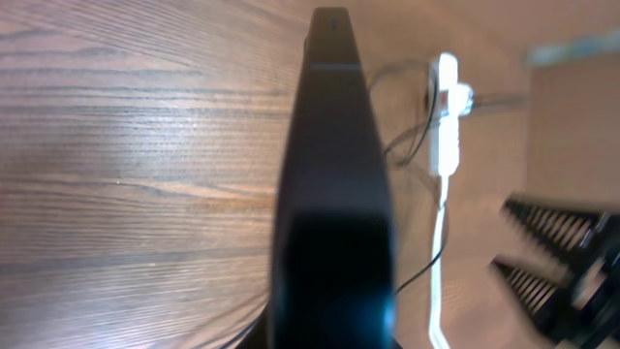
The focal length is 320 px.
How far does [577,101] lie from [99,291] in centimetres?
102.4

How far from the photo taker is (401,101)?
530 millimetres

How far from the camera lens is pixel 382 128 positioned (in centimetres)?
50.5

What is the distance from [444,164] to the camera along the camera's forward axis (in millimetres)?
571

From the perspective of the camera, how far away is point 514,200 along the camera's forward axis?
0.273 m

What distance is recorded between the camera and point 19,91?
0.250 m

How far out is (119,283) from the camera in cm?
29.6

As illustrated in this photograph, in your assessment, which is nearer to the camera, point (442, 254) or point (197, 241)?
point (197, 241)

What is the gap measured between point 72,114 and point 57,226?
0.097 m

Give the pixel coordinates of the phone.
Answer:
[334,195]

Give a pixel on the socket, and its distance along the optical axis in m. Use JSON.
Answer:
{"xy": [446, 116], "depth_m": 0.551}

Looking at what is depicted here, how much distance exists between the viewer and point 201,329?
34.2 centimetres

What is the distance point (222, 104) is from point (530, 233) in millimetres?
317

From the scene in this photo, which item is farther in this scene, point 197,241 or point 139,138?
point 197,241

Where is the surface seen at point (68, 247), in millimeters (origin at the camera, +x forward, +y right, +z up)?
(271, -211, -63)

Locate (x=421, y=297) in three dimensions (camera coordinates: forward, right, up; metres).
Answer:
(0.583, 0.206, -0.227)

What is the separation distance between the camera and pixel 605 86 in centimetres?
73.1

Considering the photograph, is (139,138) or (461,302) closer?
(139,138)

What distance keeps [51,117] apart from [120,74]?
0.068 metres
